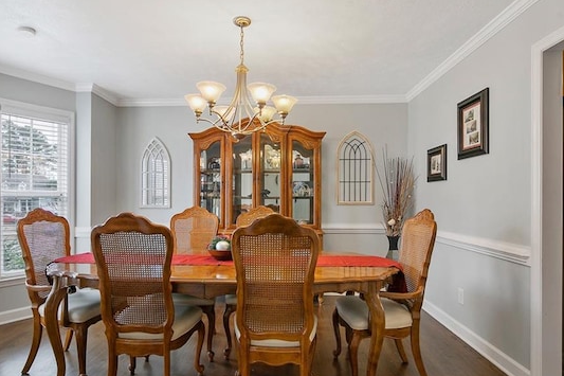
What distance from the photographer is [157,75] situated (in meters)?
3.52

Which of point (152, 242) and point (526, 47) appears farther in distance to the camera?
point (526, 47)

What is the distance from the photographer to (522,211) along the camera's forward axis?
2269 millimetres

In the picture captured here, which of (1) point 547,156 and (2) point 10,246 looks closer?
(1) point 547,156

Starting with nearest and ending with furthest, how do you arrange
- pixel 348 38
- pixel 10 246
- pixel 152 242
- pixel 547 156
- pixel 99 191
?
pixel 152 242
pixel 547 156
pixel 348 38
pixel 10 246
pixel 99 191

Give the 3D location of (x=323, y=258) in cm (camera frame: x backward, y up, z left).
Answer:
(-240, -51, -29)

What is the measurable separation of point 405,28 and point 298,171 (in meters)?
1.87

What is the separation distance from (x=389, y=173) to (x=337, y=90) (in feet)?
3.95

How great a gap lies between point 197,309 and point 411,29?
252 centimetres

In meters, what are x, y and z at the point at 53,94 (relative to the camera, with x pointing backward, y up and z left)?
(-3.62, 1.02, 2.50)

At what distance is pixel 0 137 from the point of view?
319cm

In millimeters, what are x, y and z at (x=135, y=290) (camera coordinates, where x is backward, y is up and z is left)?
(-1721, -538, 766)

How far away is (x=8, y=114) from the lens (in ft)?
10.7

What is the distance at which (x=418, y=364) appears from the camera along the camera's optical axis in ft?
6.83

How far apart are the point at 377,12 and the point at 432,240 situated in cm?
156

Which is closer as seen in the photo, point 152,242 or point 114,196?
point 152,242

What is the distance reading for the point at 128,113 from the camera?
172 inches

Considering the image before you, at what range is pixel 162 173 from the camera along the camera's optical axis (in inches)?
171

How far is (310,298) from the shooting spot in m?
1.69

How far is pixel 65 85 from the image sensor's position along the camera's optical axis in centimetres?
367

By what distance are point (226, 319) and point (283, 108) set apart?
1.60 metres

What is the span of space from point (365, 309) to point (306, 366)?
587 millimetres

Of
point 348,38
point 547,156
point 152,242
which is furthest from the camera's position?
point 348,38
